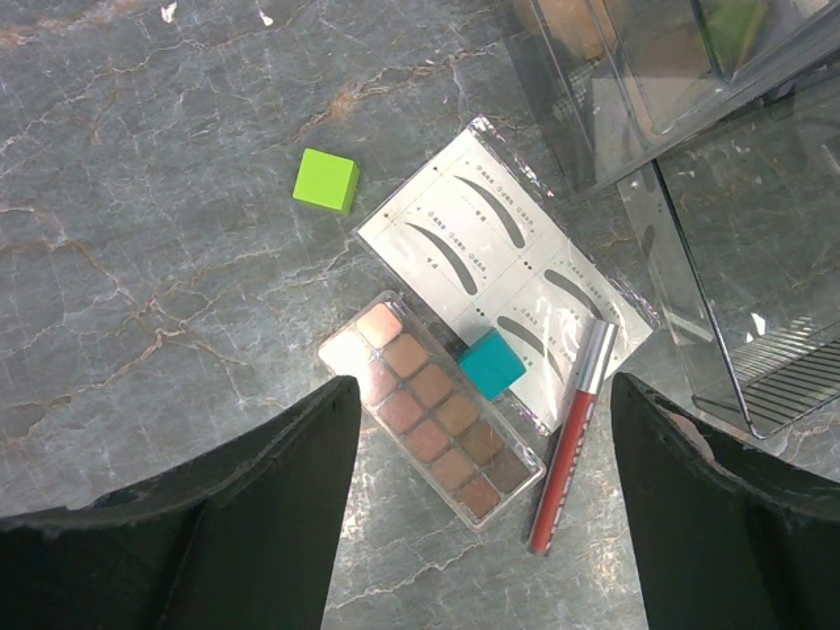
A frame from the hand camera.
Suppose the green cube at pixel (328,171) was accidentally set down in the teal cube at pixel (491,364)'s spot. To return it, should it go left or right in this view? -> left
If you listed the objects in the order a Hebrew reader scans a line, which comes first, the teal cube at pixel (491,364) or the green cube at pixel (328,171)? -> the teal cube
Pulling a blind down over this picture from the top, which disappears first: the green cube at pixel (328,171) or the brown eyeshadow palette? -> the green cube
